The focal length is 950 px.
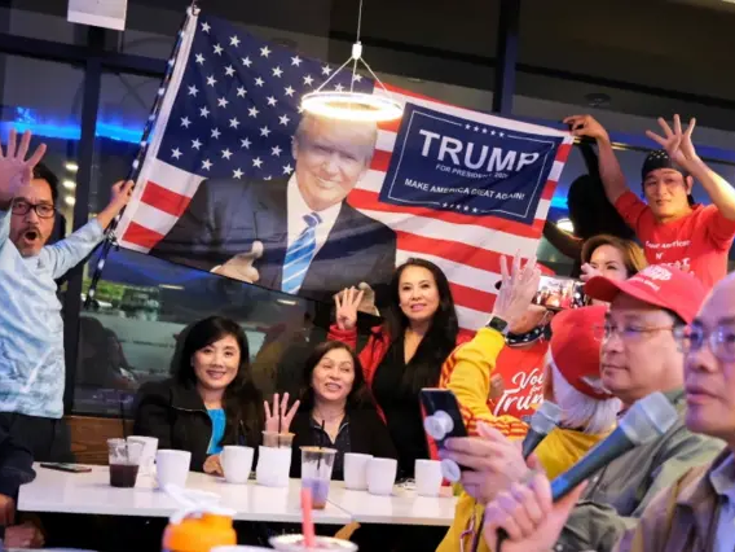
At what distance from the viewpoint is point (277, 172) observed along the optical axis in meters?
4.63

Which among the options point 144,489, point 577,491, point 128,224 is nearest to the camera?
point 577,491

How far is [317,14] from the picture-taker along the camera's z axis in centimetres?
532

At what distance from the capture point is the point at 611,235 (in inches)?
212

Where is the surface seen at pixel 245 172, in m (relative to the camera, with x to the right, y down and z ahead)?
(-0.59, -0.49, 4.55)

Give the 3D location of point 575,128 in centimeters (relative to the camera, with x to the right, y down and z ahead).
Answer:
(113, -80, 516)

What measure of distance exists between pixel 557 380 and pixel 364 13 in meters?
3.67

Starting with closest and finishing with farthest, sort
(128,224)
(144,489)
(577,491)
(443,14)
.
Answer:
(577,491) < (144,489) < (128,224) < (443,14)

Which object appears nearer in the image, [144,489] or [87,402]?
[144,489]

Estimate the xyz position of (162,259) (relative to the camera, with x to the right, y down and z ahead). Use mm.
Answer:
(-977, -77, 4521)

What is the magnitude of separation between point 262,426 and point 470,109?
200cm

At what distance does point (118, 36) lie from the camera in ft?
16.2

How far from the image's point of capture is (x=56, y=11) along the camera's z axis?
4810 mm

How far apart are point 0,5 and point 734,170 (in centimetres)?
434

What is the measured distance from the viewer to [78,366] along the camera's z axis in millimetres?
4736

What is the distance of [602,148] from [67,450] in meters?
3.21

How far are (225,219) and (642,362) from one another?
2.90 metres

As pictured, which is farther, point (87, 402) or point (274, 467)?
point (87, 402)

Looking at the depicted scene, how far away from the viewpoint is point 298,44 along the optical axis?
17.3ft

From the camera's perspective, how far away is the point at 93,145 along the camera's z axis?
189 inches

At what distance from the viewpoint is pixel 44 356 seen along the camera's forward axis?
4.04 metres

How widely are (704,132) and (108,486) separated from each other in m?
4.36

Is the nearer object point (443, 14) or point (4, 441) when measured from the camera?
point (4, 441)
